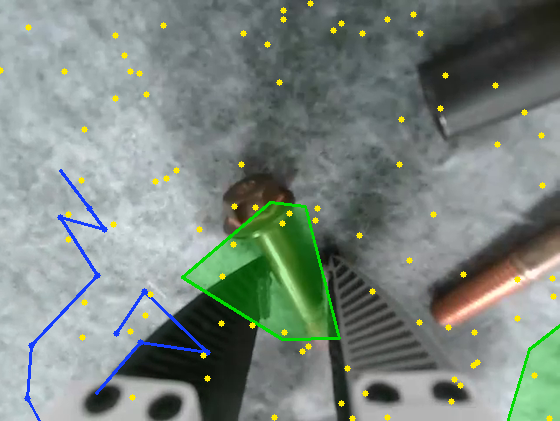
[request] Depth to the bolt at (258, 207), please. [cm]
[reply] approximately 10.0 centimetres
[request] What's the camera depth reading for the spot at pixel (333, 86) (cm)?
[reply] approximately 8.9 centimetres
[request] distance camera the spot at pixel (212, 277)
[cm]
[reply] approximately 12.2 centimetres
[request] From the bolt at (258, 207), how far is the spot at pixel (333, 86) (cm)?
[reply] approximately 3.4 centimetres
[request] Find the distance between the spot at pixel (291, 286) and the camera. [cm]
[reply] approximately 11.3 centimetres
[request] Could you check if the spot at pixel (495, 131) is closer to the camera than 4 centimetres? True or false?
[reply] false
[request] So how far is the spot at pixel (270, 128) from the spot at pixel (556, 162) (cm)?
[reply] approximately 6.4 centimetres
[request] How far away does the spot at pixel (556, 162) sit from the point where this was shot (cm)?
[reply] approximately 8.7 centimetres
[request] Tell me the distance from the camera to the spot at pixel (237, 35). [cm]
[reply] approximately 8.8 centimetres
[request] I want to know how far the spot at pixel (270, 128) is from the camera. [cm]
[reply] approximately 9.6 centimetres
